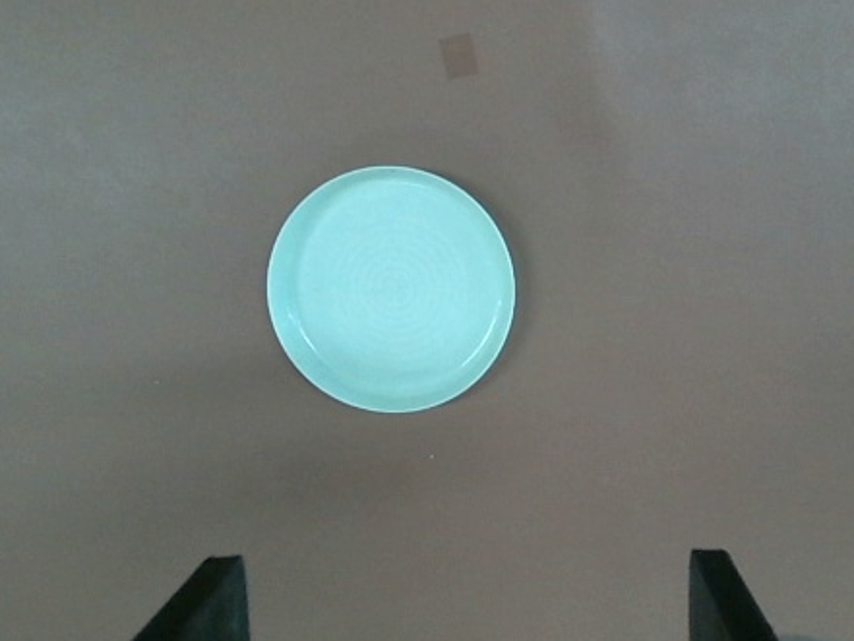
### Determine the lateral and vertical displacement of the end effector required to align it with the plate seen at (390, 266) in the end effector's frame. Use cm. Roughly is fine. Format: JSON Use signs: + is right and down.
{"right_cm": -9, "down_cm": -4}

### Along the gripper's pointing direction, would the plate lie beyond a 20cm advance? Format: JSON
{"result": true}

